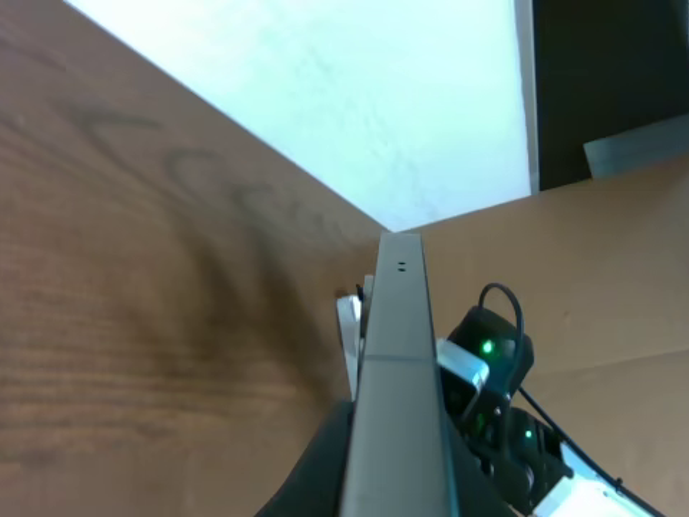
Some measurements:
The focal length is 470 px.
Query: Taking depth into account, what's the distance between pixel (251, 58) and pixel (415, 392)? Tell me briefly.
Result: Approximately 19.1 inches.
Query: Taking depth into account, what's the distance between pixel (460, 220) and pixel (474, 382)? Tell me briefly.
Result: Approximately 34.3 inches.
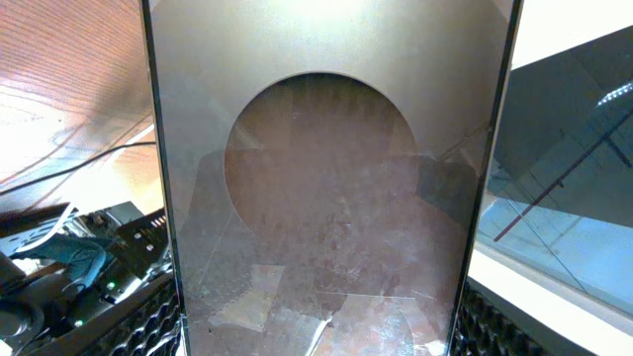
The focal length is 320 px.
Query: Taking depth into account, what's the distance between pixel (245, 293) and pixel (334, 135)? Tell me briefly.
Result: Approximately 2.0 inches.
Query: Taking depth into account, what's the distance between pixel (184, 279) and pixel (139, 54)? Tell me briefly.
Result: Approximately 15.6 inches.
